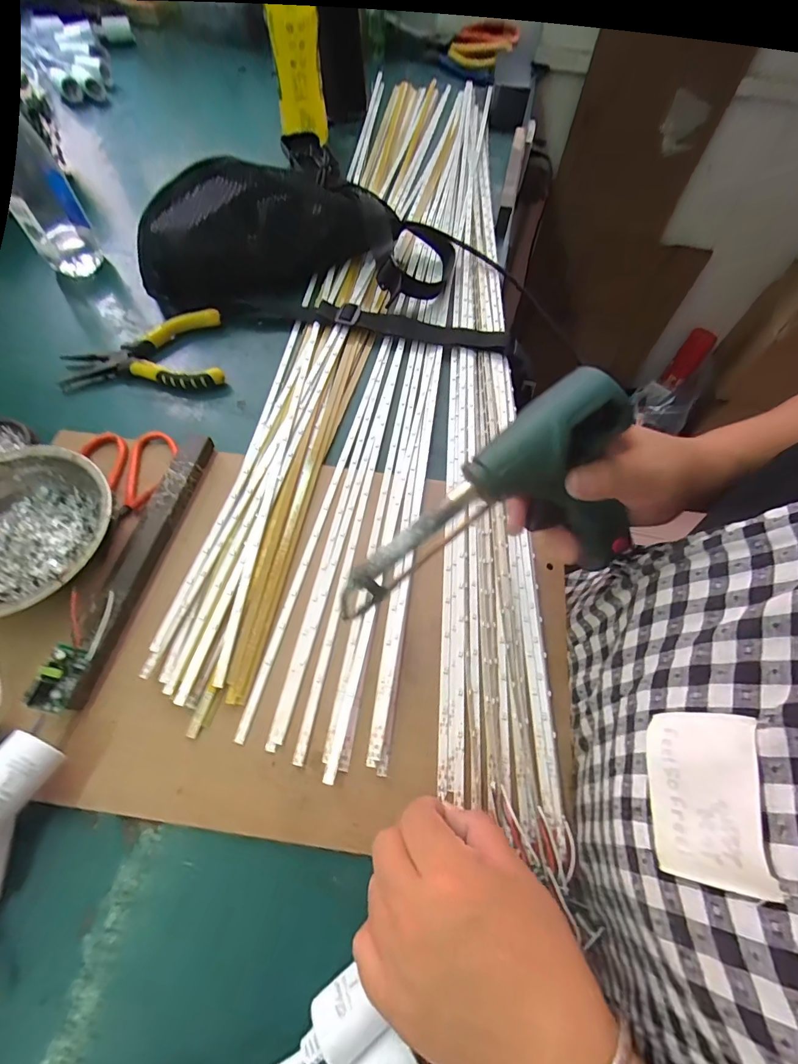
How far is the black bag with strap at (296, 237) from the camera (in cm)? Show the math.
Edges: (148, 295), (509, 337)
Actual size across the line of sight: about 37.1 cm
Size in the image = sqrt((509 - 148)^2 + (337 - 295)^2) = 363 px
Focal length: about 430 px
Depth = focal length * actual size / size in the image = 430 * 37.1 / 363 = 43.9 cm
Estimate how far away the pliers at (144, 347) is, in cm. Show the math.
Edges: (61, 387), (225, 375)
Actual size across the line of sight: about 15.6 cm
Size in the image = sqrt((225 - 61)^2 + (387 - 375)^2) = 164 px
Depth = focal length * actual size / size in the image = 430 * 15.6 / 164 = 40.9 cm
